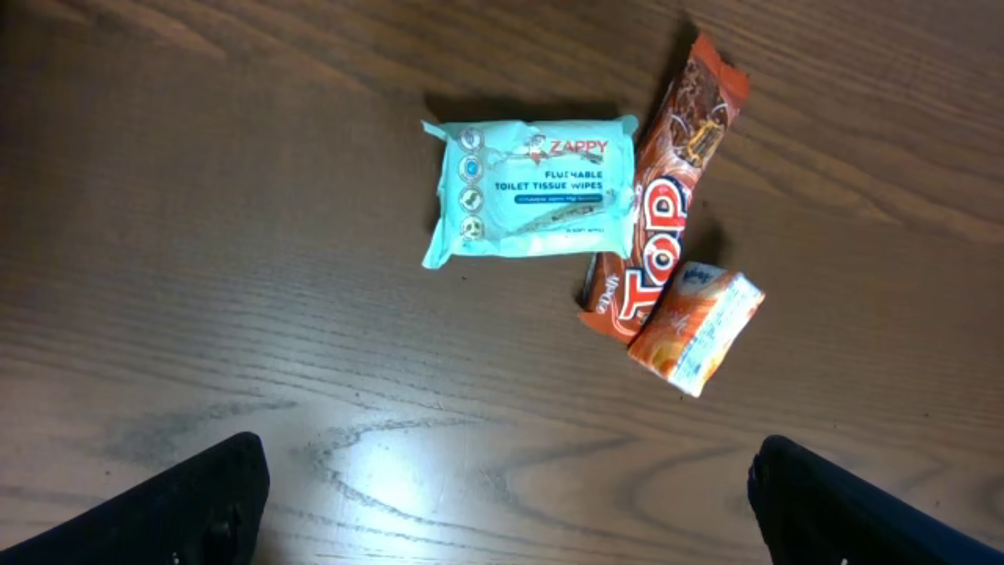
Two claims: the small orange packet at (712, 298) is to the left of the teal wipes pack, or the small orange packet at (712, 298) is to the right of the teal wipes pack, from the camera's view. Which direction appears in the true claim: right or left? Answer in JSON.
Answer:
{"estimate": "right"}
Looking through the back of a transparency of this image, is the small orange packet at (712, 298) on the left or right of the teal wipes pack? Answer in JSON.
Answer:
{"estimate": "left"}
